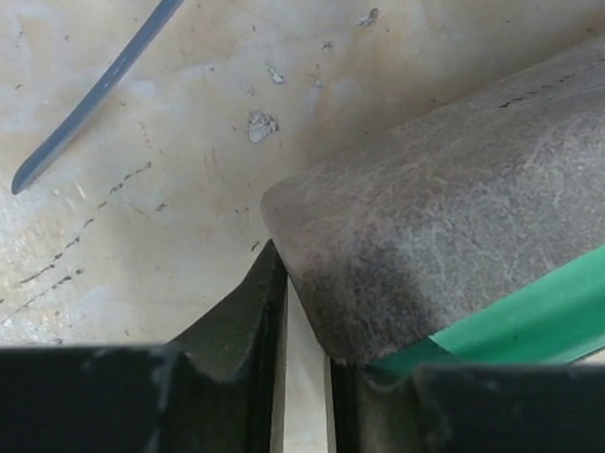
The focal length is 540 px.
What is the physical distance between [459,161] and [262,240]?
0.238 ft

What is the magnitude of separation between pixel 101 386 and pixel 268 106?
123mm

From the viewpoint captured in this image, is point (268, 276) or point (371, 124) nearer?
point (268, 276)

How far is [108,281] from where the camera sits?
153mm

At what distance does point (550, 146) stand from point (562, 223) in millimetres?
13

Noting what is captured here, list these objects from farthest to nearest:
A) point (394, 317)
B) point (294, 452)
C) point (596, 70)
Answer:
1. point (294, 452)
2. point (596, 70)
3. point (394, 317)

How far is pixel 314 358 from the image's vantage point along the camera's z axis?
16.5 cm

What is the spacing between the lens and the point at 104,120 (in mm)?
145

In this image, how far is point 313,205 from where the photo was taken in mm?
112

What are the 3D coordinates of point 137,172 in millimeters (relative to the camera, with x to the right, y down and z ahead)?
(-46, -15, 148)

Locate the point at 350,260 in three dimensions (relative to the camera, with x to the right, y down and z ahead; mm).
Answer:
(8, 5, 86)

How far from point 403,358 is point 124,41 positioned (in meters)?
0.112

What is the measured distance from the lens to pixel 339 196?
0.110m

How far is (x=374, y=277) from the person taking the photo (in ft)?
0.280

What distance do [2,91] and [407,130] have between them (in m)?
0.109

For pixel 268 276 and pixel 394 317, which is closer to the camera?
pixel 394 317

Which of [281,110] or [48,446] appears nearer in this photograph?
[48,446]

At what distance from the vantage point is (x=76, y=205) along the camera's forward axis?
0.486ft

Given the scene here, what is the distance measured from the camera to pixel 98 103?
0.143 metres

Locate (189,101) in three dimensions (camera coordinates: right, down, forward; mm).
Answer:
(-31, -35, 146)

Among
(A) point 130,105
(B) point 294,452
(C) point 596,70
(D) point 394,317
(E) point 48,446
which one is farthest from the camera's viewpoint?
(B) point 294,452

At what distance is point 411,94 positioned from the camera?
0.152m

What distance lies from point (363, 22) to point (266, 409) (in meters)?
0.110
